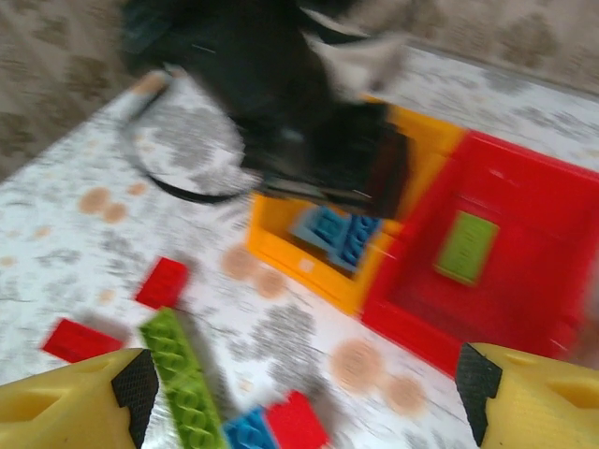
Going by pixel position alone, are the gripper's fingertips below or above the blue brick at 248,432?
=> Above.
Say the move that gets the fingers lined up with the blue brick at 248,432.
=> Left by 3.9 cm, down by 17.5 cm.
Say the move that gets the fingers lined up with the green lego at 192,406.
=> Left by 8.4 cm, down by 17.2 cm.
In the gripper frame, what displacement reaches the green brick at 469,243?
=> Right by 14.8 cm, down by 8.0 cm, forward by 21.4 cm.
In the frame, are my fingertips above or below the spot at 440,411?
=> Above.
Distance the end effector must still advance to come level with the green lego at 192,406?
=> Approx. 12.4 cm.
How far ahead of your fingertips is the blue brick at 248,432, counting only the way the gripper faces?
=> Approx. 10.4 cm.
